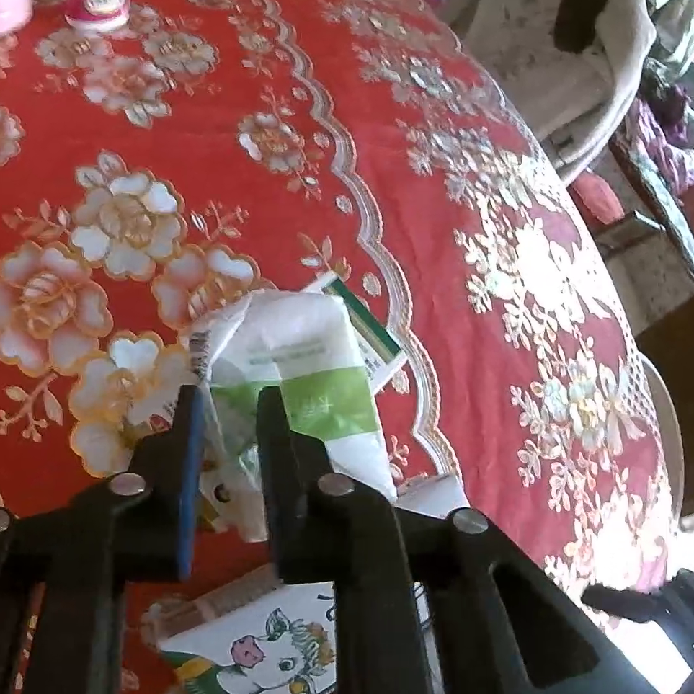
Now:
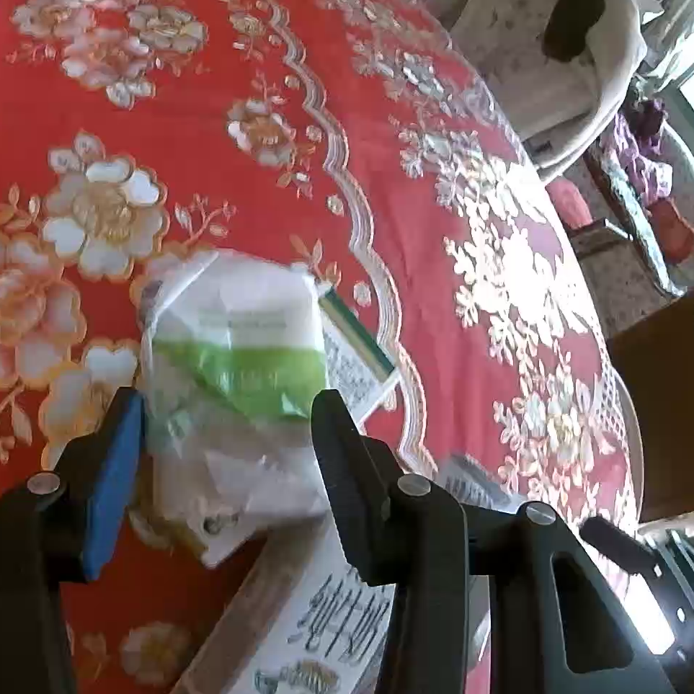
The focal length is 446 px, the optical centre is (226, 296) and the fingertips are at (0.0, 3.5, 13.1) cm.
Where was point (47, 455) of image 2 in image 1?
[76, 434]
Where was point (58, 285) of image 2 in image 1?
[86, 285]
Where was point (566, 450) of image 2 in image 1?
[591, 435]
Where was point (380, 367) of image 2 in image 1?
[389, 352]
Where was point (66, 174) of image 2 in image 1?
[91, 189]
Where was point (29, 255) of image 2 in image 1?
[59, 260]
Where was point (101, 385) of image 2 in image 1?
[125, 371]
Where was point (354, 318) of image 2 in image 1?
[363, 308]
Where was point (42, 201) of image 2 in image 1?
[70, 213]
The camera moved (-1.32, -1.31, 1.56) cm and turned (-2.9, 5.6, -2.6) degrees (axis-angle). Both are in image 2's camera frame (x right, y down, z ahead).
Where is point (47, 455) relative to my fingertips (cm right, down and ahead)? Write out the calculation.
Same point in image 1: (76, 434)
Lens distortion: too large to triangulate
Estimated depth ≈ 14.0 cm
Right of the camera ≈ -6.2 cm
Down from the camera ≈ 5.6 cm
Offset = (right, down, depth) − fingertips = (-6.2, 5.6, 14.0) − (0.0, 3.5, 13.1) = (-6.2, 2.1, 0.9) cm
Between the fingers? no
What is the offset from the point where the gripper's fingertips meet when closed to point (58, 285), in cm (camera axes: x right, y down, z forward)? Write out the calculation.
Same point in image 1: (86, 285)
Lens distortion: small
Without the rotation = (86, 285) rotated by (2.9, -5.6, 2.6) degrees = (37, 254)
Shift in y = 254 − 285 = -31 px
Pixels from centre = 254 − 296 = -42 px
Depth = (focal length × move down − pixels from centre × move ahead) ÷ shift = (446 × (-1.31) − (-42) × 1.56) ÷ (-31) = (-584.26 − (-65.52)) ÷ (-31) = -518.74 ÷ (-31) = 16.7 cm
Right of the camera ≈ -6.6 cm
Down from the camera ≈ -0.4 cm
Offset = (right, down, depth) − fingertips = (-6.6, -0.4, 16.7) − (0.0, 3.5, 13.1) = (-6.6, -3.9, 3.6) cm
Between the fingers? no
